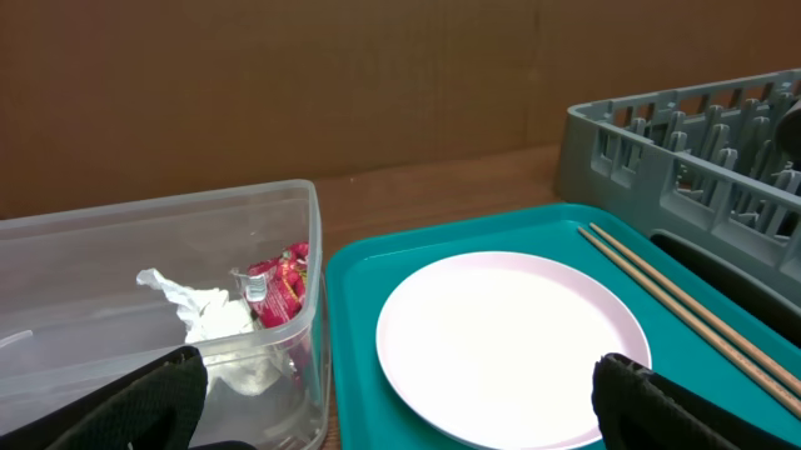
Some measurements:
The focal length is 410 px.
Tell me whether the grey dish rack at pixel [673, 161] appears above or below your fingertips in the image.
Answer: In the image, the grey dish rack at pixel [673, 161] is above the fingertips.
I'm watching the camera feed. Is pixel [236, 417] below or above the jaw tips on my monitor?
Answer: In the picture, pixel [236, 417] is below the jaw tips.
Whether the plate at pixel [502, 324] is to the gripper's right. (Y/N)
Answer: Y.
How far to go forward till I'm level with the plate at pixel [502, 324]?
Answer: About 17.8 cm.
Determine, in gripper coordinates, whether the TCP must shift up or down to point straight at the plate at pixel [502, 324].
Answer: In the tool frame, the vertical direction toward the plate at pixel [502, 324] is down.
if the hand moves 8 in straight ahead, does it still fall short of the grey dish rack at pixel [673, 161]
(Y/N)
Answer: Y.
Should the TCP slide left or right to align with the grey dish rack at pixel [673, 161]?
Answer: Right, as far as I can tell.
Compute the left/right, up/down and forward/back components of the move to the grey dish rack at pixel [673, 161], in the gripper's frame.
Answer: It's 23.4 cm to the right, 3.0 cm down and 26.5 cm forward.
